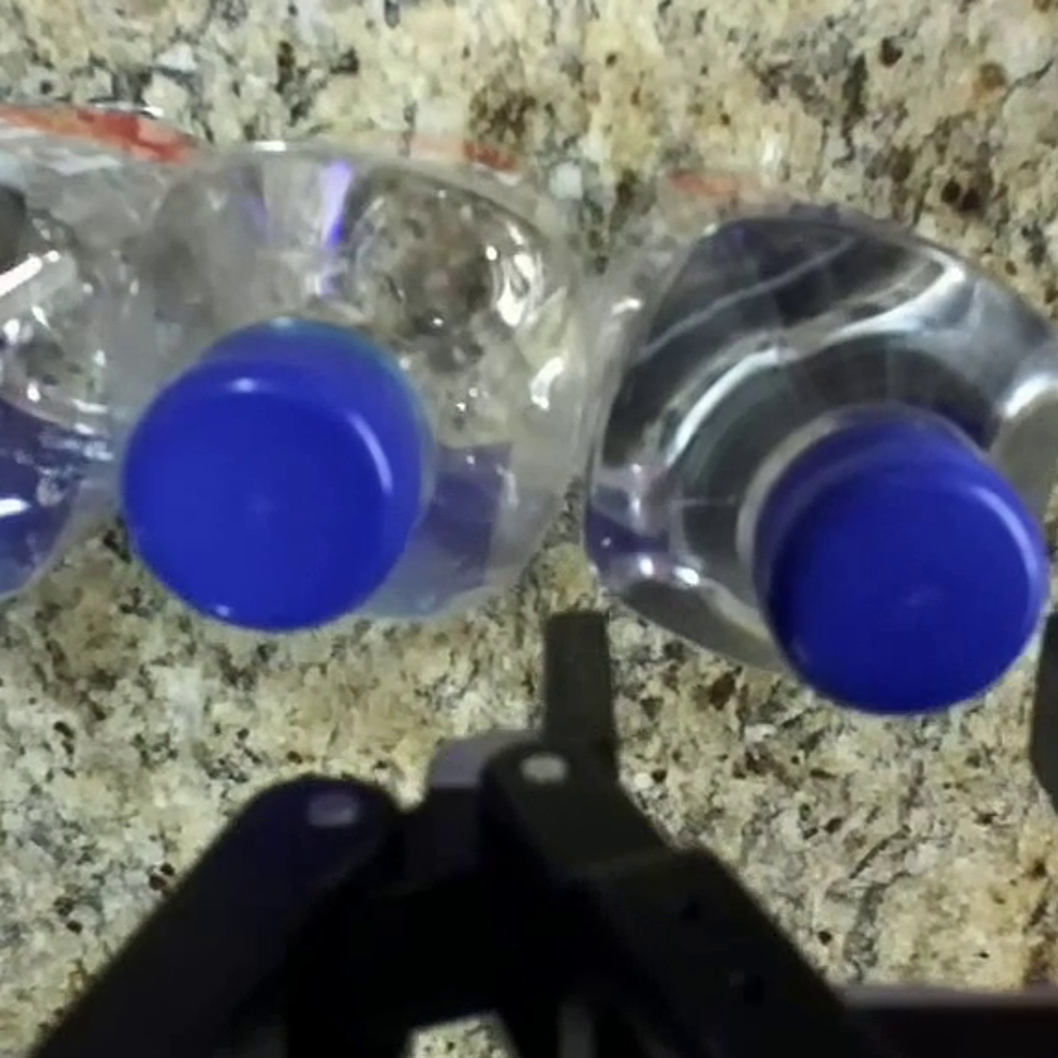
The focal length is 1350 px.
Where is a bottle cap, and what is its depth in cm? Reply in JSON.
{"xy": [898, 536], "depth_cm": 13.9}
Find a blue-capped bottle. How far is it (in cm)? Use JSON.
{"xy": [831, 434], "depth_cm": 15.4}
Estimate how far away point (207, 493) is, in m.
0.134
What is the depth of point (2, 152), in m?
0.189
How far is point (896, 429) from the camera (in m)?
0.150
